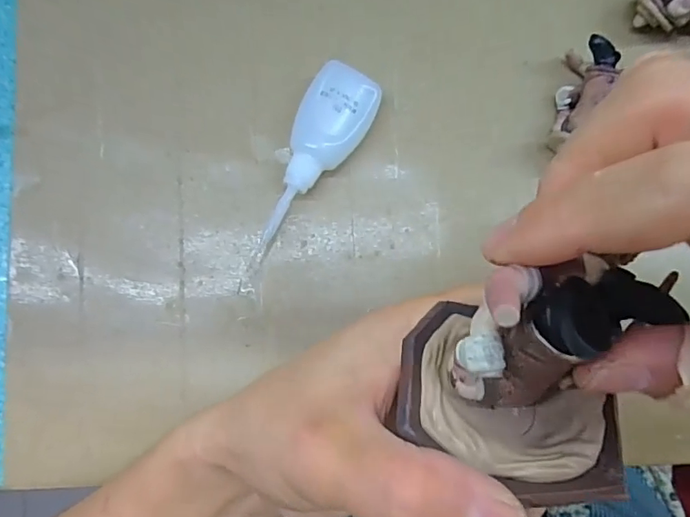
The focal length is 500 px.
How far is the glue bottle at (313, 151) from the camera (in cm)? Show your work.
Edges: (355, 68), (253, 271)
True span ≈ 11.3 cm
Span in the image = √((355 − 253)² + (271 − 68)²) = 227 px
Depth = focal length × true span / span in the image = 500 × 11.3 / 227 = 24.9 cm
